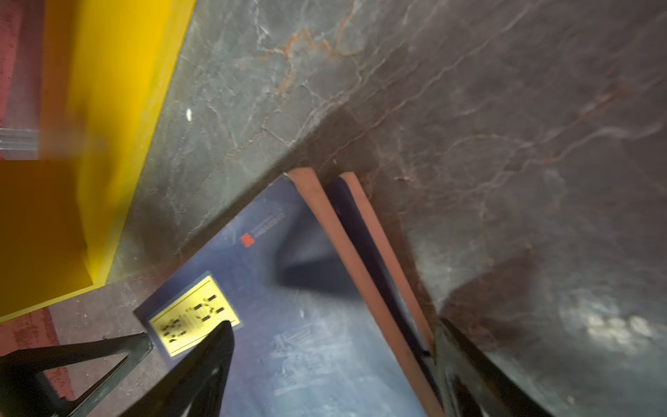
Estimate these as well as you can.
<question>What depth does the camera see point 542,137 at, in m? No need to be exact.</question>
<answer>It's 0.07 metres away.</answer>
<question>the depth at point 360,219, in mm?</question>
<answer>I'd estimate 98 millimetres.</answer>
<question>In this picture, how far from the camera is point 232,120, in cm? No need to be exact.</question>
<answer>14 centimetres, roughly.</answer>
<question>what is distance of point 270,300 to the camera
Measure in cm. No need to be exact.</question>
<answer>Roughly 11 centimetres from the viewpoint.</answer>
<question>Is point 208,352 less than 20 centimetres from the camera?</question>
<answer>yes</answer>
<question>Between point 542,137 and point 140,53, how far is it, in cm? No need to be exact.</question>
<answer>23 centimetres</answer>
